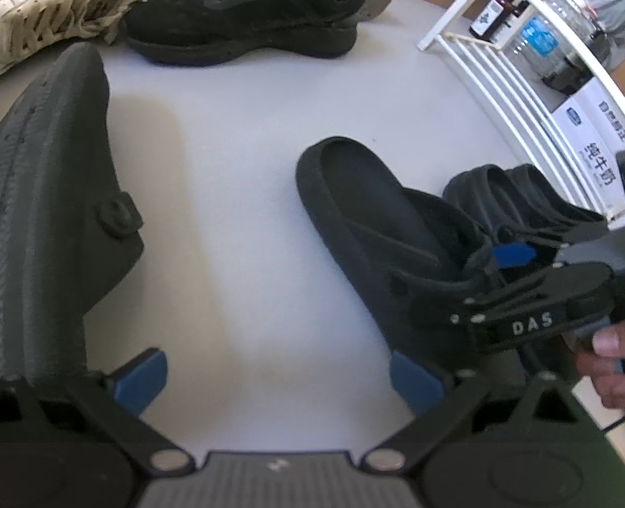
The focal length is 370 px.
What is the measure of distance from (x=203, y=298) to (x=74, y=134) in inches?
5.67

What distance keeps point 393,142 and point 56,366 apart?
39.1 cm

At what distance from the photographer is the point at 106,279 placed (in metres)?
0.162

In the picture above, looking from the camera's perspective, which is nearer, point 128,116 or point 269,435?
point 269,435

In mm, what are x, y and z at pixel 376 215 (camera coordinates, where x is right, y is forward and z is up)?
(52, 296, 31)

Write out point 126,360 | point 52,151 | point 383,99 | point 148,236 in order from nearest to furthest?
point 52,151 → point 126,360 → point 148,236 → point 383,99

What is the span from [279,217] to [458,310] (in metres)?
0.165

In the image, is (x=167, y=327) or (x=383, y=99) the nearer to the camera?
(x=167, y=327)

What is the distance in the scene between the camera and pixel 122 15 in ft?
0.915

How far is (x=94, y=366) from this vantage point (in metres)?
0.204

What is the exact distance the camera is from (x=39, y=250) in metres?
0.120

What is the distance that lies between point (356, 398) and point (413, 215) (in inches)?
6.19

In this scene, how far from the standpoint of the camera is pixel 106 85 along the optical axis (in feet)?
0.715

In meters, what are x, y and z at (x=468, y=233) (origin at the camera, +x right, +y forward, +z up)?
(0.133, 0.294, 0.018)

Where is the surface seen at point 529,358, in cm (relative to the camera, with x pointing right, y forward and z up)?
(20.0, 28.4, -9.2)

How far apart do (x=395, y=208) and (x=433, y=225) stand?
3.8 centimetres

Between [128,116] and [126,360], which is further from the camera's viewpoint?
[128,116]

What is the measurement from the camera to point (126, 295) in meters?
0.232

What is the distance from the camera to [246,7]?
1.003 ft

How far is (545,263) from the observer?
0.782ft

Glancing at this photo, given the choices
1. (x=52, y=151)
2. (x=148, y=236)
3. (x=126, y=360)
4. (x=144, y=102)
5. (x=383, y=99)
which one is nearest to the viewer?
(x=52, y=151)

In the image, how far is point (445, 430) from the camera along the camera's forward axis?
0.223 ft

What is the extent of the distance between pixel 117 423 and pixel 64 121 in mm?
169
